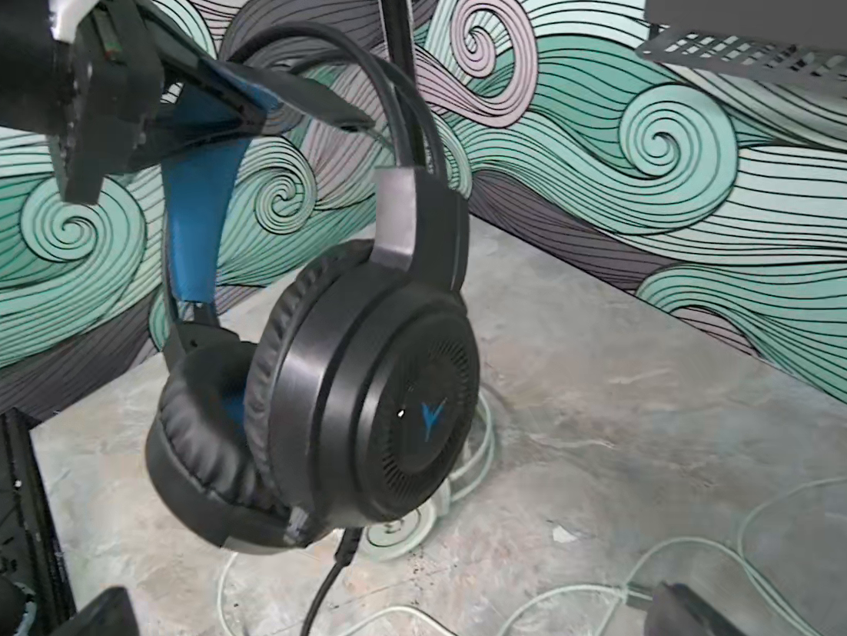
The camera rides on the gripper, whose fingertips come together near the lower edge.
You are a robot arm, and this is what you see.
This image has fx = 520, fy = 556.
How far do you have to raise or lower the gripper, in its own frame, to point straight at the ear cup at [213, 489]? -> Down by 64 millimeters
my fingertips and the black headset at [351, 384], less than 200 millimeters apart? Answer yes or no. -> Yes
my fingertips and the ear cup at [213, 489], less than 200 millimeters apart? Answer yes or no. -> Yes
